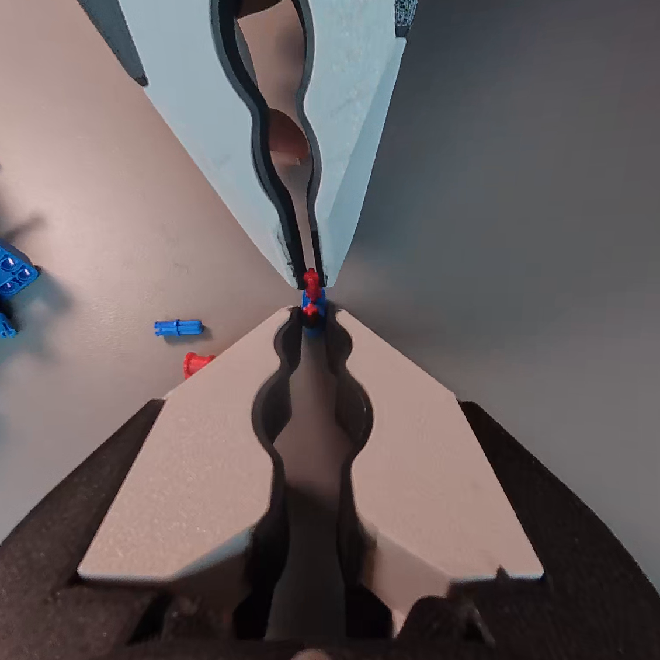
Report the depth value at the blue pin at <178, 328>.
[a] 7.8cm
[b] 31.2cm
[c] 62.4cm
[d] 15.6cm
[d] 15.6cm
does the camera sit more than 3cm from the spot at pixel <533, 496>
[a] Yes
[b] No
[a] Yes
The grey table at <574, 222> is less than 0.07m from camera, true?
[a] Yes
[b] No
[b] No
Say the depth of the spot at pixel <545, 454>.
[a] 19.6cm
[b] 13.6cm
[b] 13.6cm
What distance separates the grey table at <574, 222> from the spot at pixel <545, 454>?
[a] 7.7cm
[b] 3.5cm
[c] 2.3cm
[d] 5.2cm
[a] 7.7cm
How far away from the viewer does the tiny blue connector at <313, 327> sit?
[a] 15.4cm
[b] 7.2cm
[a] 15.4cm
